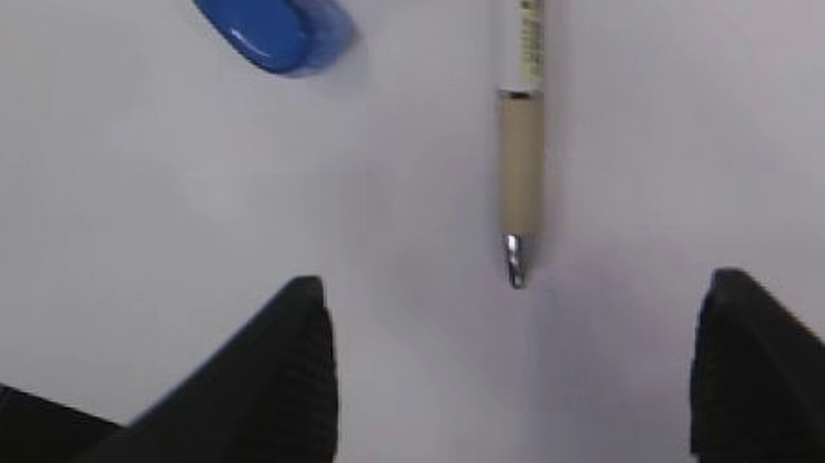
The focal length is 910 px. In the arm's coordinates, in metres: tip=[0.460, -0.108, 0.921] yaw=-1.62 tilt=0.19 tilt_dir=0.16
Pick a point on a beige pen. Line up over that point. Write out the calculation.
Beige pen: at (515, 49)
Where the gripper would land: (520, 92)
Error right in the image: about -0.001 m
Error up in the image: about 0.011 m
Image right, in the arm's axes = (cos(yaw), sin(yaw)) = (cos(-1.62), sin(-1.62)) = (-0.049, -0.999)
Image up, in the arm's axes = (-sin(yaw), cos(yaw)) = (0.999, -0.049)
Move = error right * image right + error up * image up = -0.001 * (-0.049, -0.999) + 0.011 * (0.999, -0.049) = (0.011, 0.000) m
Target = tip + move = (0.460, -0.108) + (0.011, 0.000) = (0.471, -0.108) m
Length of the move = sqrt(0.011^2 + 0.000^2) = 0.011 m
Lined up already (within 0.02 m)? 0.011 < 0.02, so yes
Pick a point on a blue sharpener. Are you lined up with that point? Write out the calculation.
Blue sharpener: at (268, 2)
Where the gripper would land: (520, 92)
Error right in the image: about -0.059 m
Error up in the image: about 0.026 m
Image right, in the arm's axes = (cos(yaw), sin(yaw)) = (cos(-1.62), sin(-1.62)) = (-0.049, -0.999)
Image up, in the arm's axes = (-sin(yaw), cos(yaw)) = (0.999, -0.049)
Move = error right * image right + error up * image up = -0.059 * (-0.049, -0.999) + 0.026 * (0.999, -0.049) = (0.029, 0.058) m
Target = tip + move = (0.460, -0.108) + (0.029, 0.058) = (0.489, -0.050) m
Length of the move = sqrt(0.029^2 + 0.058^2) = 0.065 m
Lined up (within 0.02 m)? 0.065 >= 0.02, so no
